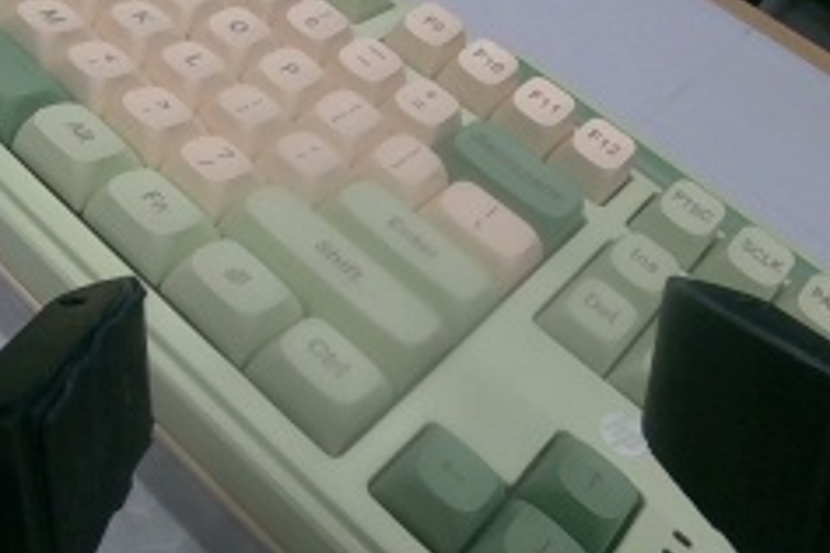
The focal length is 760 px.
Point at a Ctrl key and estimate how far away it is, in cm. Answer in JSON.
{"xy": [309, 369], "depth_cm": 13.5}
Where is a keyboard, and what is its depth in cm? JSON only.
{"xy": [194, 113], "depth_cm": 17.5}
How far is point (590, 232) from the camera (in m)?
0.184
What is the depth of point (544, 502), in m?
0.133
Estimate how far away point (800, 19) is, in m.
1.430
